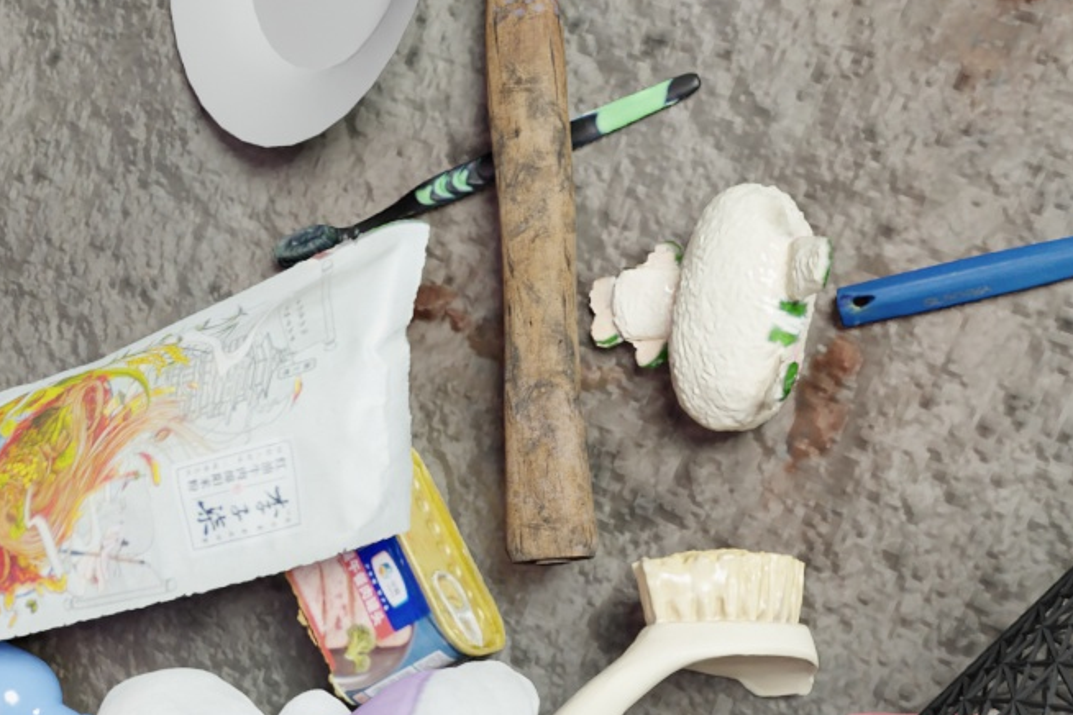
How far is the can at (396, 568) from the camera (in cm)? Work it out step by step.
Edge pixels: (412, 453), (506, 642)
Physical span parallel to the image plane ≈ 8.4 cm
Apparent span = √((506 − 412)² + (642 − 453)²) = 211 px
Focal length ≈ 1510 px
Distance = focal length × physical span ÷ apparent span = 1510 × 8.4 ÷ 211 = 60.1 cm
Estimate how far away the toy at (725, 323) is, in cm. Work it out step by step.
Edge pixels: (783, 191), (646, 368)
Physical span parallel to the image plane ≈ 8.0 cm
Apparent span = √((783 − 646)² + (368 − 191)²) = 224 px
Distance = focal length × physical span ÷ apparent span = 1510 × 8.0 ÷ 224 = 53.9 cm
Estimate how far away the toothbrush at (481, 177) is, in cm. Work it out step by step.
Edge pixels: (275, 258), (699, 83)
Physical span parallel to the image plane ≈ 18.3 cm
Apparent span = √((699 − 275)² + (258 − 83)²) = 459 px
Distance = focal length × physical span ÷ apparent span = 1510 × 18.3 ÷ 459 = 60.2 cm
